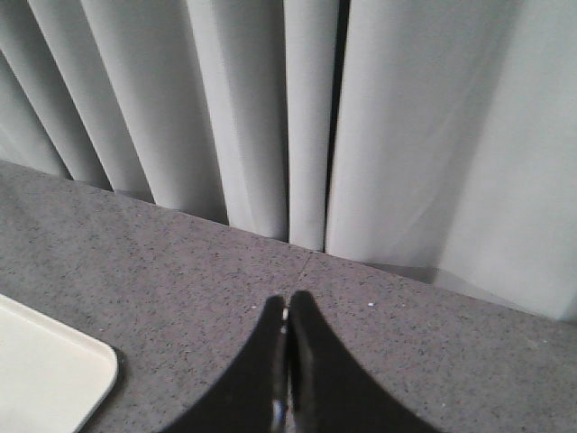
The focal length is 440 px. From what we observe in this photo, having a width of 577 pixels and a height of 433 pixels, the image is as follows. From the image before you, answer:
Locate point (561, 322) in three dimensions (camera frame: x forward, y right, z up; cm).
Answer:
(41.9, 25.8, -10.9)

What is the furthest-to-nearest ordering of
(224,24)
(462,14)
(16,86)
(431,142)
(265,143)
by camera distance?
(16,86)
(265,143)
(431,142)
(224,24)
(462,14)

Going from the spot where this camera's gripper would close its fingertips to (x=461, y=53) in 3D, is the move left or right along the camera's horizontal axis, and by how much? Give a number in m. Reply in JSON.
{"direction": "right", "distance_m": 0.123}

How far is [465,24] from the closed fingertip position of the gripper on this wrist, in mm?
270

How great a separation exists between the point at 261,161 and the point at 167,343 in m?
0.200

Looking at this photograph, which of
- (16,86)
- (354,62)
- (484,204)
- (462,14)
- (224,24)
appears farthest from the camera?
(16,86)

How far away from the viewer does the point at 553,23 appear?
288mm

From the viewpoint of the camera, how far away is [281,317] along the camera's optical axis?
3.82 inches

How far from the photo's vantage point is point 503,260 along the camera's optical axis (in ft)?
1.414

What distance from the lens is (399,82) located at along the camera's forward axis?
0.333 m

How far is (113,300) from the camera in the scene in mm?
471

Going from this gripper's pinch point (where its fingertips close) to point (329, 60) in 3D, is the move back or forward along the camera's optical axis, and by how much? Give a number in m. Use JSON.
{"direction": "forward", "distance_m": 0.227}

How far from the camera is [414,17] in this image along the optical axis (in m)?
0.296

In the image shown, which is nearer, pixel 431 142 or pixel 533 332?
pixel 431 142

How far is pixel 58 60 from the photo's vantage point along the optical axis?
498 mm

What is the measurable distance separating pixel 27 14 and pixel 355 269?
461 millimetres

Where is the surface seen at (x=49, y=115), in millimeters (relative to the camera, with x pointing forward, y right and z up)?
(572, -302, 116)

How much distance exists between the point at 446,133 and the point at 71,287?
0.414 metres

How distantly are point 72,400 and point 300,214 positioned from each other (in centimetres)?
27.1

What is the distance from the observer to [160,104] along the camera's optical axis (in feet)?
1.579

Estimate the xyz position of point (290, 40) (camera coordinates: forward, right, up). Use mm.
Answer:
(336, 4, 125)

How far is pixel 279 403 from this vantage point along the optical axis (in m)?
0.068

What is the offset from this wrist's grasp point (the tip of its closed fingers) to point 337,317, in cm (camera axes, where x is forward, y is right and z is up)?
(32.2, 4.8, -7.8)

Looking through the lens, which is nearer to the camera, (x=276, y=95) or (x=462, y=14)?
(x=462, y=14)

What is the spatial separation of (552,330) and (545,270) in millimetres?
61

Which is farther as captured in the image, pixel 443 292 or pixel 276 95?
pixel 443 292

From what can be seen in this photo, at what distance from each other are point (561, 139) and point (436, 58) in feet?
0.357
